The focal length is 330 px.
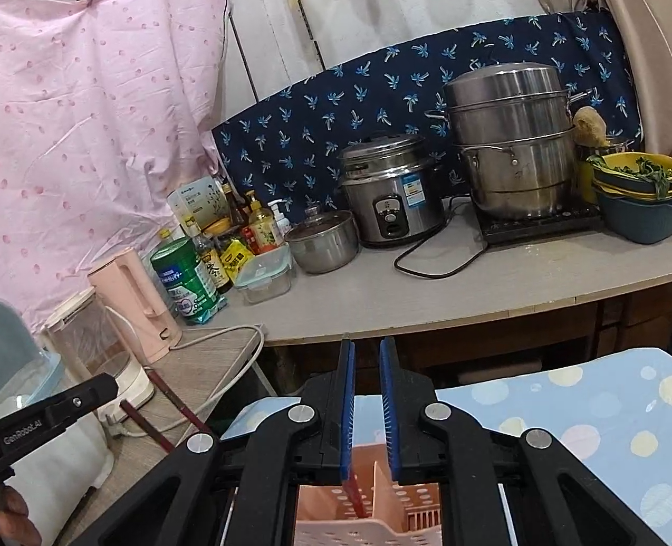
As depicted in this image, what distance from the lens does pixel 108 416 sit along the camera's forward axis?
0.427 meters

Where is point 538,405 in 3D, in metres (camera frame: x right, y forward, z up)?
(0.240, 0.317, -0.163)

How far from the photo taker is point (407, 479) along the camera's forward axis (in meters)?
0.062

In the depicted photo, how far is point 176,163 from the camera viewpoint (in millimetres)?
966

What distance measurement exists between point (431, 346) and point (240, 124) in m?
0.972

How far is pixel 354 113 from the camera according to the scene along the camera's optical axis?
3.058ft

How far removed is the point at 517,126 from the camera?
19.73 inches

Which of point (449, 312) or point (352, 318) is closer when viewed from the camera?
point (449, 312)

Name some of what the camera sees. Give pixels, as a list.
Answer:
- pink holder [373, 518]

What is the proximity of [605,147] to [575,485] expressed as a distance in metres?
0.846

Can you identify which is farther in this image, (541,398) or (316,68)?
(316,68)

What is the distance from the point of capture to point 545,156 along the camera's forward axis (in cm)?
51.0

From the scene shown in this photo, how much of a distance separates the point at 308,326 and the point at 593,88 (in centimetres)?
100.5

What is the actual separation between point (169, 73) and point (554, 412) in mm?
1256

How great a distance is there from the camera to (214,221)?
3.544 feet

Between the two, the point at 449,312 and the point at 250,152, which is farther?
the point at 250,152

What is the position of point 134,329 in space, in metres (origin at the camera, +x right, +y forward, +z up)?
(-0.437, 0.602, -0.121)

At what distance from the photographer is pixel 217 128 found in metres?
1.093
